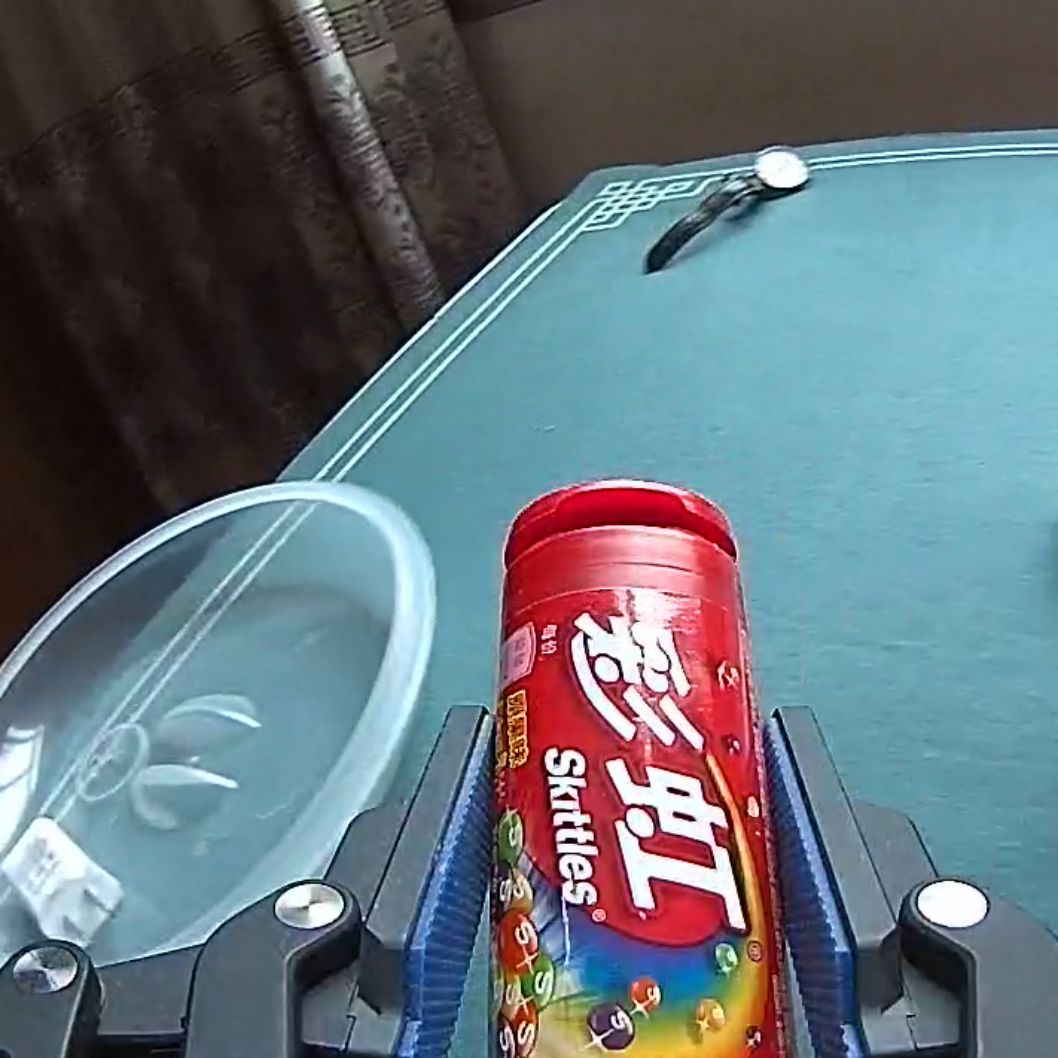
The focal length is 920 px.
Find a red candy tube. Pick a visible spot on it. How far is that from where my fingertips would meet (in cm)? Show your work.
Where the fingertips would meet: pixel (646, 744), depth ~ 12.9 cm
Red candy tube: pixel (645, 1048), depth ~ 8.3 cm
Forward = object depth - fingertip depth = 8.3 - 12.9 = -4.6 cm
Right of the fingertips ~ 0.0 cm
Down from the fingertips ~ 2.1 cm
Distance = sqrt(forward**2 + right**2 + down**2) = sqrt((-4.6)**2 + 0.0**2 + 2.1**2) = 5.1 cm
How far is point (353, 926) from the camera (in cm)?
7.6
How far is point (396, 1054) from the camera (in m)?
0.066
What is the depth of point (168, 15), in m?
0.765
